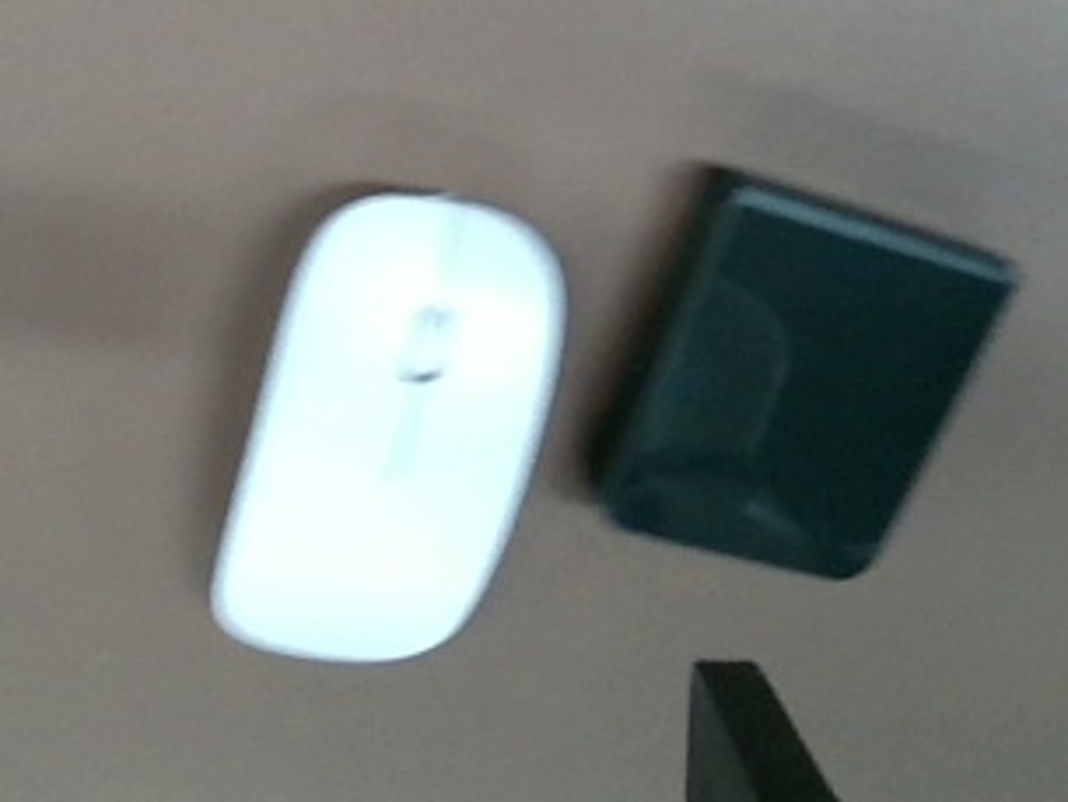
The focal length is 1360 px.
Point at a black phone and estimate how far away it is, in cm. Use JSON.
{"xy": [803, 376], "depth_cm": 29.0}
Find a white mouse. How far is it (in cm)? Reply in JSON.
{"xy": [393, 429], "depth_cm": 27.0}
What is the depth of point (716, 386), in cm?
28.8
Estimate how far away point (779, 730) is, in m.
0.13
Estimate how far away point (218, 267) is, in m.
0.28
